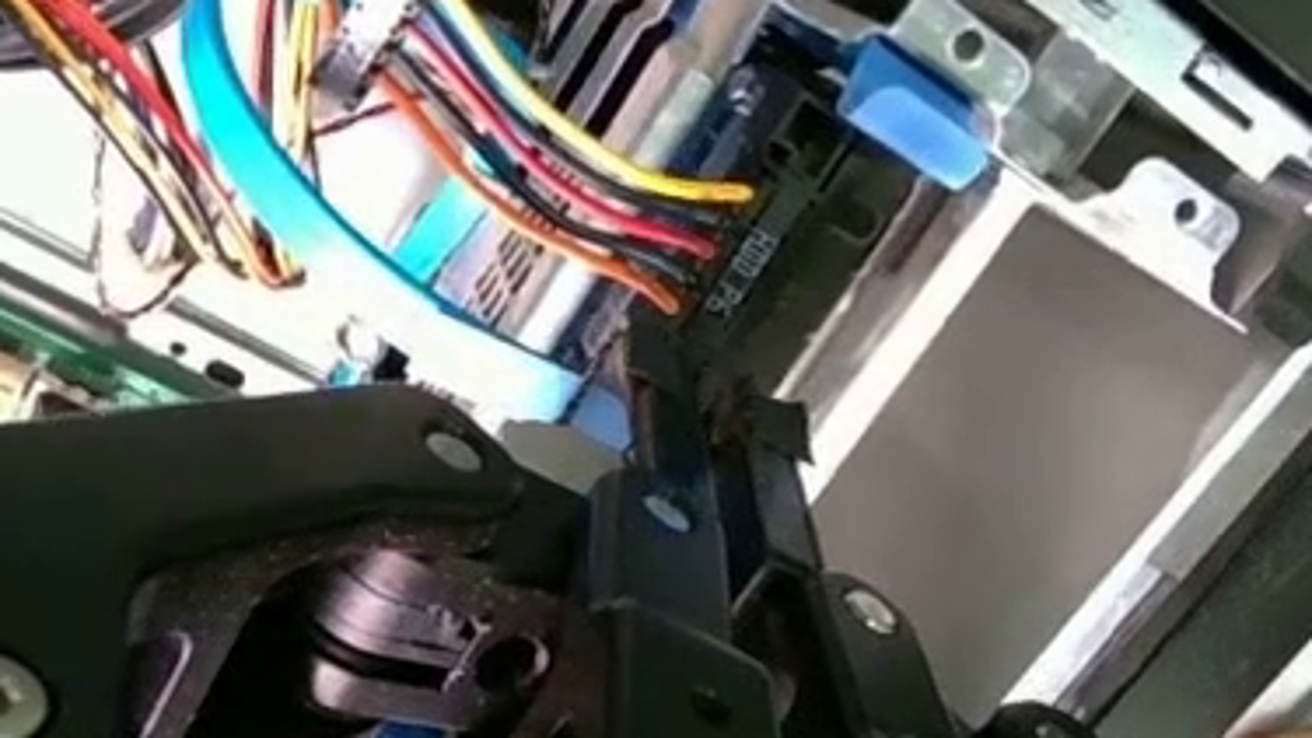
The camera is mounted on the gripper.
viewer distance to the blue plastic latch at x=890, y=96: 15.0 cm
